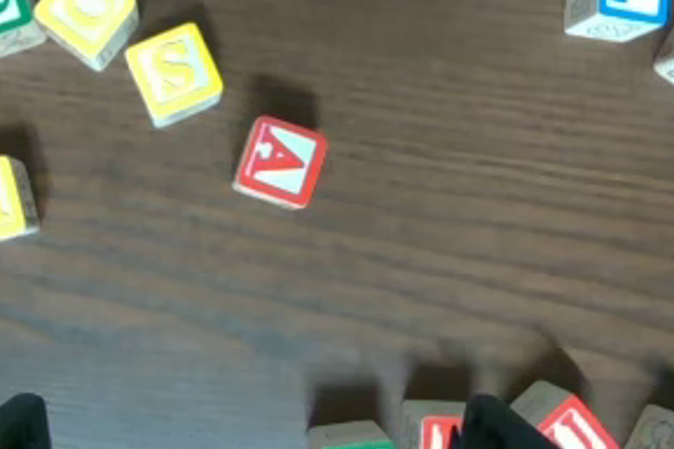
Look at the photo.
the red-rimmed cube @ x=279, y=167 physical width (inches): 1.2
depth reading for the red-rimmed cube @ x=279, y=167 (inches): 11.6
